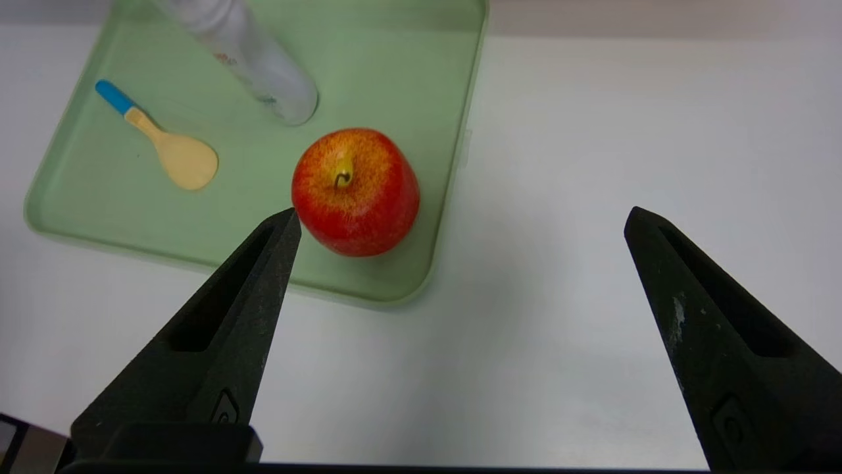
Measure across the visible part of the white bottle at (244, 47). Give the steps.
True size ≈ 3.3 cm
Endpoints: (227, 66), (262, 28)
Size in pixels = sqrt((262 - 227)^2 + (66 - 28)^2) = 52 px
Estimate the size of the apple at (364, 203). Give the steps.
True size ≈ 7.9 cm
Endpoints: (315, 143), (397, 243)
Size in pixels = sqrt((397 - 315)^2 + (243 - 143)^2) = 129 px
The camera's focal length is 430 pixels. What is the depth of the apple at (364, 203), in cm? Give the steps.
Distance from the camera = focal length * true size / size in pixels = 430 * 7.9 / 129 = 26.3 cm
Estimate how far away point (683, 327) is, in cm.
8.9
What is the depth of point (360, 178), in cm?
24.5
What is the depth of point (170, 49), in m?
0.403
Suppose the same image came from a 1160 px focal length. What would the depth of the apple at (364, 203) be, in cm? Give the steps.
Distance from the camera = focal length * true size / size in pixels = 1160 * 7.9 / 129 = 71.0 cm
